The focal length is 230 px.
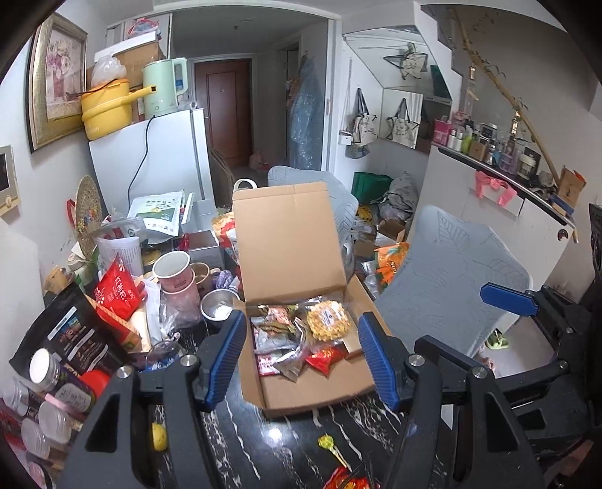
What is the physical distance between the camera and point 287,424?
34.5 centimetres

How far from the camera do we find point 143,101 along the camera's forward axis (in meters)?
0.618

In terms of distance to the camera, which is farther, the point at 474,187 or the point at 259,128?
the point at 259,128

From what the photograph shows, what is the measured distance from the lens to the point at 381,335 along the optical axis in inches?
3.64

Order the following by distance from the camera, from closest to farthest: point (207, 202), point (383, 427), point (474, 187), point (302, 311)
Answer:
point (383, 427) → point (302, 311) → point (207, 202) → point (474, 187)

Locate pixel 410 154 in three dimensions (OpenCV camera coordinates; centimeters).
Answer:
(100.7, -90.8, 179.3)

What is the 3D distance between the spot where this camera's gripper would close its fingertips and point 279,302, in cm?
37.3

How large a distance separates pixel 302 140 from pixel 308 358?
1947 mm

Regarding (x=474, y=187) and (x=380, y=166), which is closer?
(x=474, y=187)

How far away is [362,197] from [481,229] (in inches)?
66.81

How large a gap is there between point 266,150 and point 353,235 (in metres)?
2.185

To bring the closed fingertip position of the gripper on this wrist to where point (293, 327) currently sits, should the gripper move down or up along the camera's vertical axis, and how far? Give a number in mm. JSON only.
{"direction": "down", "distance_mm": 102}

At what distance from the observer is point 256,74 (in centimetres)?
266.3

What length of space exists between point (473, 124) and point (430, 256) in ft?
4.504

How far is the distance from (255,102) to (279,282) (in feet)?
11.416

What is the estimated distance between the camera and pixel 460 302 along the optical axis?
562 millimetres

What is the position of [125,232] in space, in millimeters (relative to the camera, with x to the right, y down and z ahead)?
(-450, -57, 469)

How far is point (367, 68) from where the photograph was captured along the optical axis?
1.474 meters

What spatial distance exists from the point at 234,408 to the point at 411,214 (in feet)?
6.306

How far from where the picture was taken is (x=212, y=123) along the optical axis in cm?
299.3

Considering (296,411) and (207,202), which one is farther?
(207,202)

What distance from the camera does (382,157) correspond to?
6.821 feet

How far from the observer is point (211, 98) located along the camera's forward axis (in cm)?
274.5

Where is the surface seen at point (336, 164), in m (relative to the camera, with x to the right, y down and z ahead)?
(0.327, -0.808, 1.941)

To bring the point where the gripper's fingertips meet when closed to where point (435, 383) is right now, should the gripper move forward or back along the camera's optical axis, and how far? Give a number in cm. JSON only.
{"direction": "back", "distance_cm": 7.2}

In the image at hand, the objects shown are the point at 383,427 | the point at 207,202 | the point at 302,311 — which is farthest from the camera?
the point at 207,202

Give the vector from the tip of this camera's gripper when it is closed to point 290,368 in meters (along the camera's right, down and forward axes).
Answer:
(-0.019, 0.187, 0.282)
